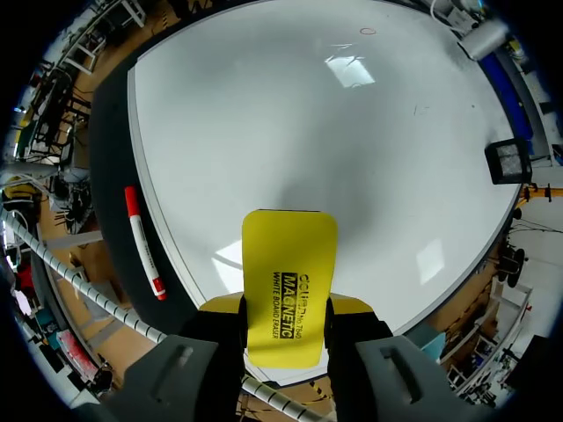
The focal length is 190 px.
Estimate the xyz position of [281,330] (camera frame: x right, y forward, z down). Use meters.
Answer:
(-0.003, 0.087, 0.063)

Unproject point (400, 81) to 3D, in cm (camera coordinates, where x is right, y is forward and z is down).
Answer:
(15.6, 16.6, -18.3)

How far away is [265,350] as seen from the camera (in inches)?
3.47

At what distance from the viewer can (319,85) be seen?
166 millimetres

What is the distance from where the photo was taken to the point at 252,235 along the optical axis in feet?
0.288

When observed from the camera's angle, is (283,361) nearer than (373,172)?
Yes

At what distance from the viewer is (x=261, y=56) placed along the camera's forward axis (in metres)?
0.162

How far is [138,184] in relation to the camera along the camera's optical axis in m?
0.171

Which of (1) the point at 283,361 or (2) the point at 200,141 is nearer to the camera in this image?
(1) the point at 283,361

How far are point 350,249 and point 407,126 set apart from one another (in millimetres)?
164

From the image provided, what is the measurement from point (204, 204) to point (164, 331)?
20.2 cm

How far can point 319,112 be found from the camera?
16.8cm

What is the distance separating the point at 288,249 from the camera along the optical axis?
8.8 cm

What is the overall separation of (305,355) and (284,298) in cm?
4.4

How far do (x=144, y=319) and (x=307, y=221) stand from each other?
0.941 ft

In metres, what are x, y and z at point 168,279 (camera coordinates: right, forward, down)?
(-0.140, 0.179, 0.076)

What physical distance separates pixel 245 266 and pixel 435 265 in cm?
23.9

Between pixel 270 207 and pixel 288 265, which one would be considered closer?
pixel 288 265

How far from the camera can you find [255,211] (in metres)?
0.088

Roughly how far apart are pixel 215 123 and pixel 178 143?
0.048 metres

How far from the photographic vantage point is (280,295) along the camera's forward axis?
8.7cm
